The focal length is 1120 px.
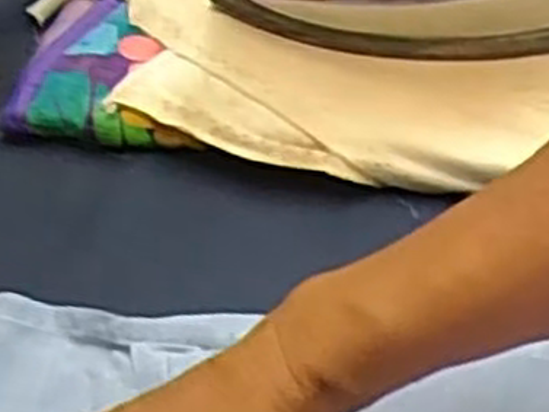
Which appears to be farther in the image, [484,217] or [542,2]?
[542,2]

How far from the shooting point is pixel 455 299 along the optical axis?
330mm

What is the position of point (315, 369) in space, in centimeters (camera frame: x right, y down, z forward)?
(1.2, 4.9, 33.7)

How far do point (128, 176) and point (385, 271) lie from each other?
21.3 centimetres

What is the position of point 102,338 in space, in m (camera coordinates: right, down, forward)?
(-0.070, 0.054, 0.457)

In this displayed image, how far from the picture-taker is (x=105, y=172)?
1.755ft

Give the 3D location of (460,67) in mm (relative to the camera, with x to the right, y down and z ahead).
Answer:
(88, -65, 529)

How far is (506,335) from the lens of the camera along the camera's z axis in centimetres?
34.1

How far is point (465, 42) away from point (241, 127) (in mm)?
114

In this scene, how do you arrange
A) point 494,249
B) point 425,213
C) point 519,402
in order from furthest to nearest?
1. point 425,213
2. point 519,402
3. point 494,249

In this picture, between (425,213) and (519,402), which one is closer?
(519,402)

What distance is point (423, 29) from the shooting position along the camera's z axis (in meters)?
0.527

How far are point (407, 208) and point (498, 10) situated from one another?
10.3 cm

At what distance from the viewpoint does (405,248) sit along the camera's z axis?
35.0cm

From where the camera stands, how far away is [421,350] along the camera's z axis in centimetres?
33.8

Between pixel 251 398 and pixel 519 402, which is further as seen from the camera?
pixel 519 402

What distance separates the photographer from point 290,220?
1.645ft

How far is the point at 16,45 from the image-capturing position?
60.0cm

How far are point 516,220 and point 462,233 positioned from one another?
0.017 m

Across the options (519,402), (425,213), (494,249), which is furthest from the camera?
(425,213)

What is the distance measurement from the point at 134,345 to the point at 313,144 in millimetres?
123

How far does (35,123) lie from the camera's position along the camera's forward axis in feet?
1.775

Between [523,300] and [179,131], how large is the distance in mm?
230
